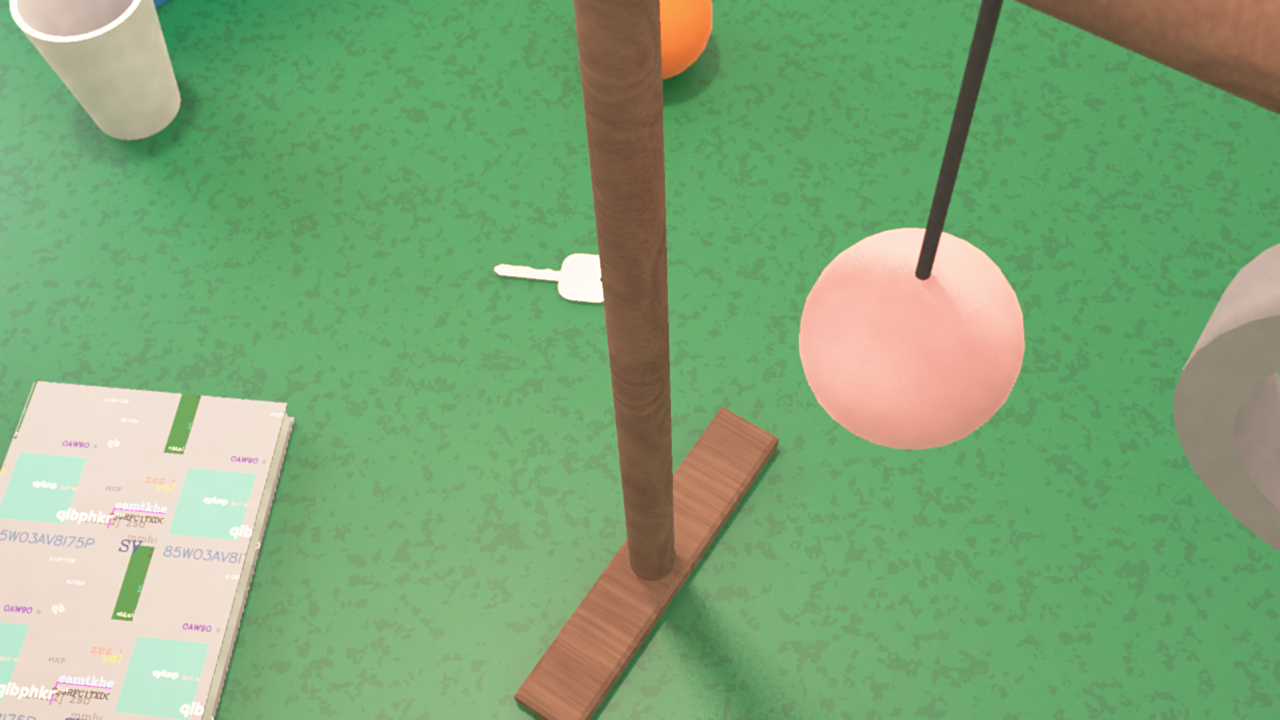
Please report the distance between the lens and the cup at [107, 60].
Answer:
It's roughly 685 millimetres from the lens.
Guess how far the key at [570, 278] is from the lens.
Answer:
Depth: 688 millimetres.
how far behind the ball at [911, 340], depth-wise, is the surface at [500, 383]?
Answer:
It's 338 millimetres farther away.
The surface at [309, 372] — depth?
Answer:
About 670 millimetres.
